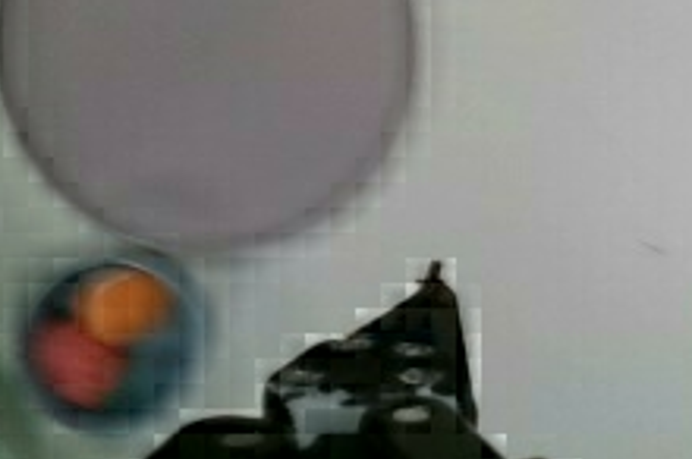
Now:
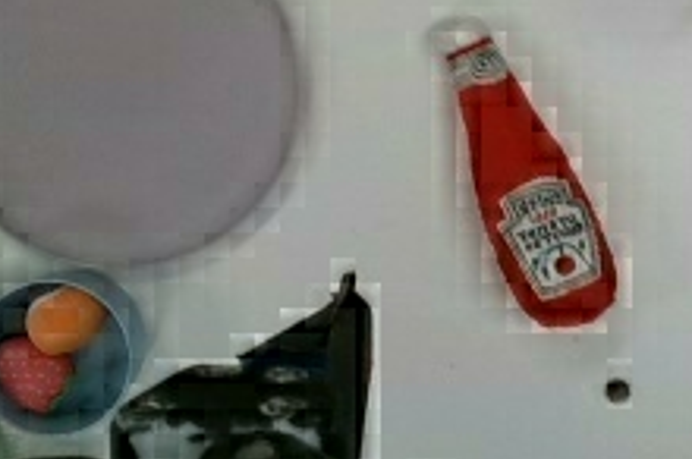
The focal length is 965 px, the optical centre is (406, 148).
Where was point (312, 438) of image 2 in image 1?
on the gripper
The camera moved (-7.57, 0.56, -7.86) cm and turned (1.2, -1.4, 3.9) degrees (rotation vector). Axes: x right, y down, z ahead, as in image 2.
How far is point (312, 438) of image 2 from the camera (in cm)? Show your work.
In image 1: it moves with the camera, so can't triangulate
Depth: about 10.9 cm
